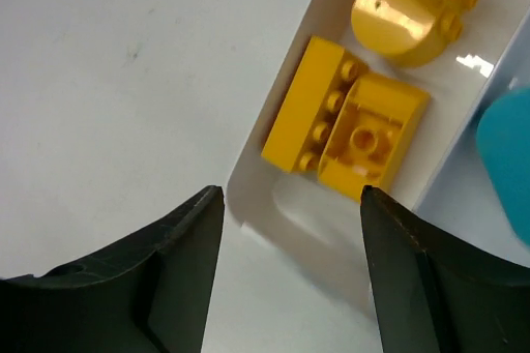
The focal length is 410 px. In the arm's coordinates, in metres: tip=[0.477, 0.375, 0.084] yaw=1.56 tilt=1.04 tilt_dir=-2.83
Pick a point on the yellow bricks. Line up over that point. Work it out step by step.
Yellow bricks: at (348, 121)
Spot straight below the gripper: (342, 191)
Gap right in the image ≈ 0.005 m
Gap up in the image ≈ 0.032 m
Image right, in the arm's axes = (cos(yaw), sin(yaw)) = (cos(1.56), sin(1.56)) = (0.011, 1.000)
Image up, in the arm's axes = (-sin(yaw), cos(yaw)) = (-1.000, 0.011)
Move = gap right * image right + gap up * image up = 0.005 * (0.011, 1.000) + 0.032 * (-1.000, 0.011) = (-0.032, 0.005) m
Goal = tip + move = (0.477, 0.375) + (-0.032, 0.005) = (0.445, 0.380) m
Length of the move = sqrt((-0.032)^2 + 0.005^2) = 0.032 m
Lined up to begin with (within 0.02 m)? 0.032 >= 0.02, so no
